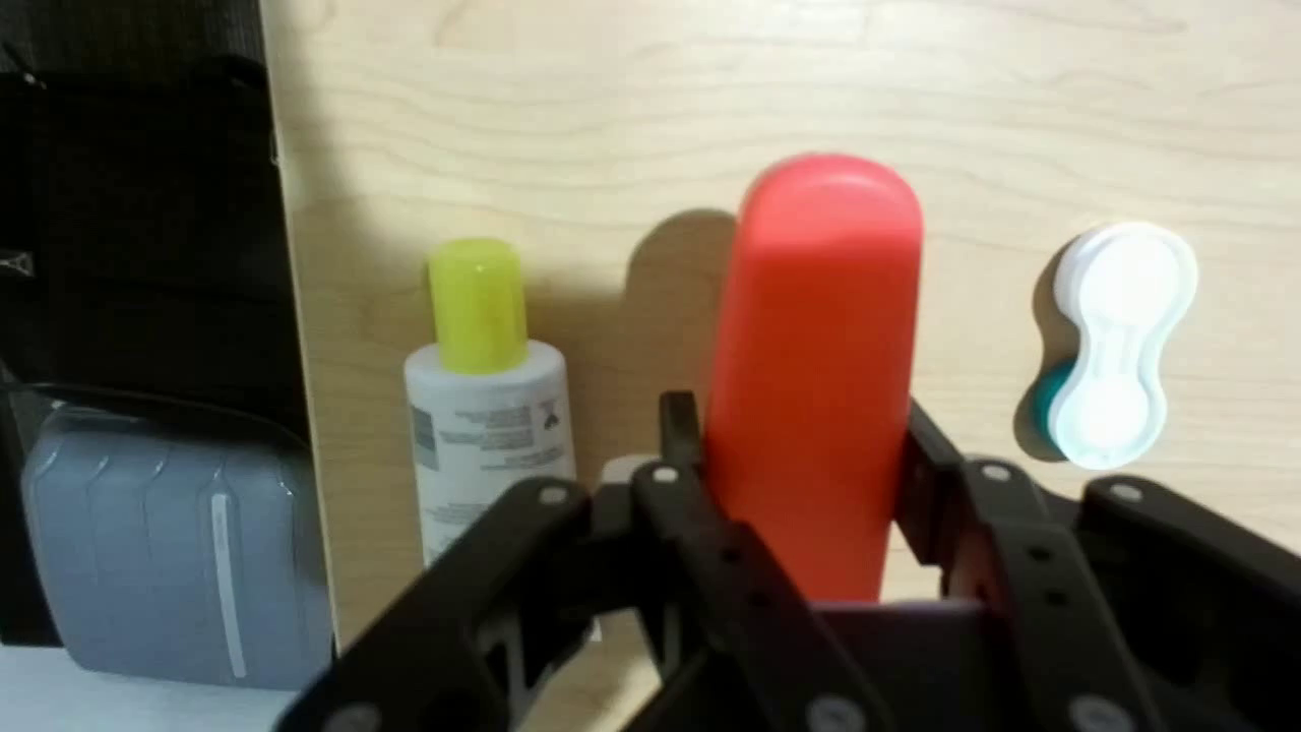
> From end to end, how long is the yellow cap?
About 3.3 centimetres
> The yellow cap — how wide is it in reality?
About 2.1 centimetres
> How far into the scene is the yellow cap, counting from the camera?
About 17.7 centimetres
